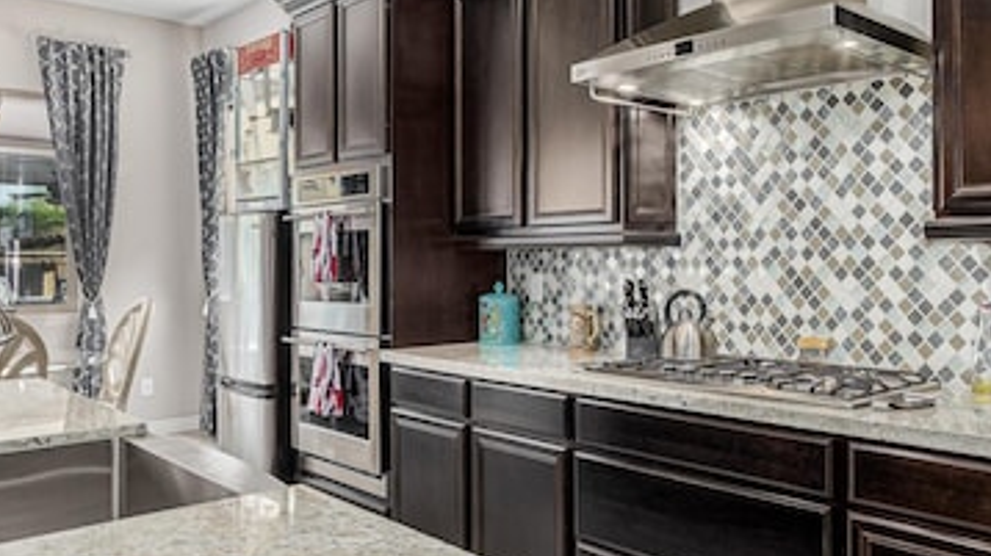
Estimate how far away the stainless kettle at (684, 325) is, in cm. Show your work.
Opposite edges: (687, 288), (687, 361)
True size ≈ 25.5 cm
Size in pixels = 361 - 288 = 73 px
Focal length ≈ 890 px
Distance from the camera = focal length · true size / size in pixels = 890 · 25.5 / 73 = 310.9 cm
